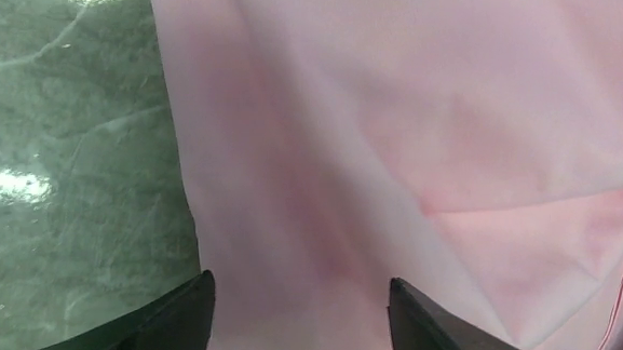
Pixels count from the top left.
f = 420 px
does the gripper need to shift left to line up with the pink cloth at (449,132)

no

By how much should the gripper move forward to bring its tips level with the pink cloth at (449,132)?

Approx. 74 mm.

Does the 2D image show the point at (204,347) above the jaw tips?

No.

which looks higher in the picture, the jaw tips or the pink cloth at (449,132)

The pink cloth at (449,132).

